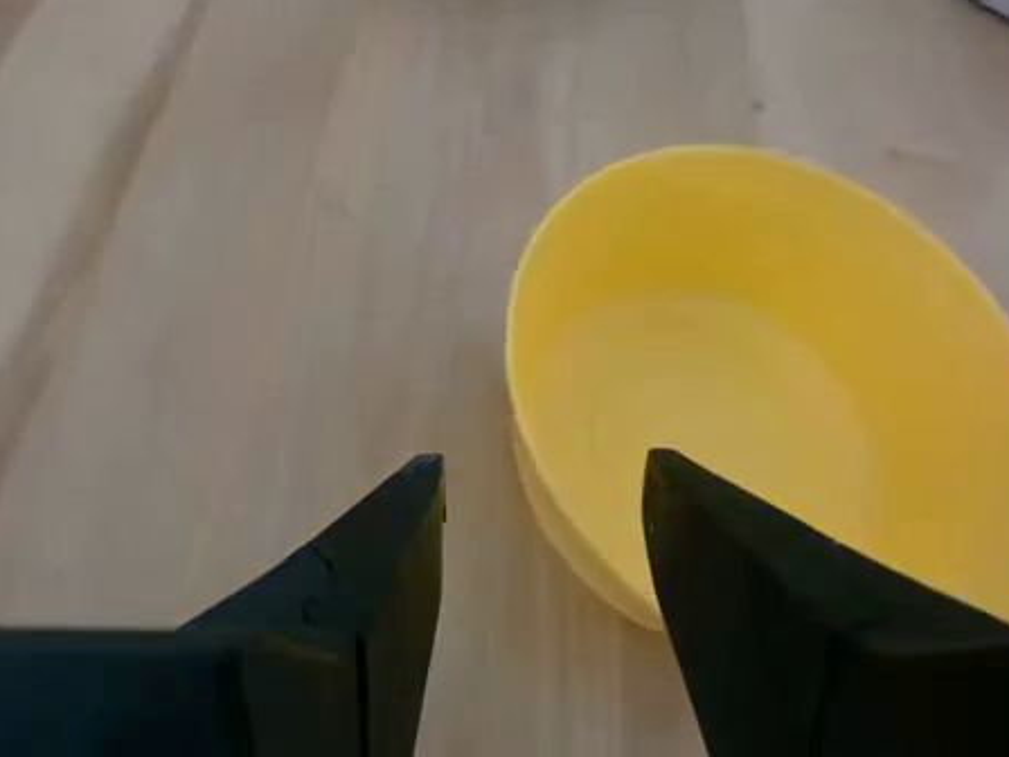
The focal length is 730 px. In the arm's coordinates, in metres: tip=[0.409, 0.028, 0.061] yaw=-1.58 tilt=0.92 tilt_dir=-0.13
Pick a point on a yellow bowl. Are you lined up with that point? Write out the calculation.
Yellow bowl: at (757, 330)
Spot straight below the gripper: (473, 582)
Gap right in the image ~ 0.075 m
Gap up in the image ~ 0.068 m
Image right, in the arm's axes = (cos(yaw), sin(yaw)) = (cos(-1.58), sin(-1.58)) = (-0.009, -1.000)
Image up, in the arm's axes = (-sin(yaw), cos(yaw)) = (1.000, -0.009)
Move = gap right * image right + gap up * image up = 0.075 * (-0.009, -1.000) + 0.068 * (1.000, -0.009) = (0.067, -0.076) m
Target = tip + move = (0.409, 0.028) + (0.067, -0.076) = (0.476, -0.048) m
Length of the move = sqrt(0.067**2 + (-0.076)**2) = 0.101 m
Lined up (within 0.02 m)? 0.101 >= 0.02, so no
